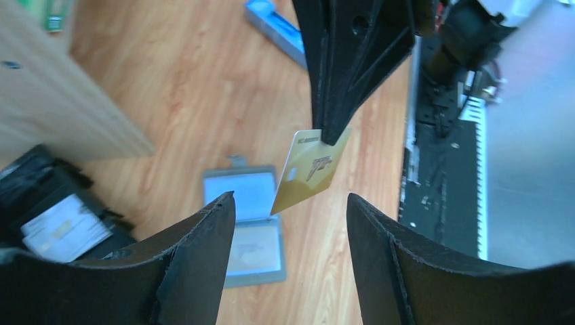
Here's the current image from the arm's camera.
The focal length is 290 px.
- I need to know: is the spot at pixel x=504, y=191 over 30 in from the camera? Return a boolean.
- False
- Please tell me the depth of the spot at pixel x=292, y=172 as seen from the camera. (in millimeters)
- Approximately 171 mm.
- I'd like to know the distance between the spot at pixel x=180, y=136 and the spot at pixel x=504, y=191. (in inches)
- Approximately 19.8 in.
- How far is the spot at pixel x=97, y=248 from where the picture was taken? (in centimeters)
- Approximately 37.1 cm.
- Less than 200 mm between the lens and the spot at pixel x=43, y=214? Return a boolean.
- False
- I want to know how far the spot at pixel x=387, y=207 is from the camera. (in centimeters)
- Approximately 42.6 cm.
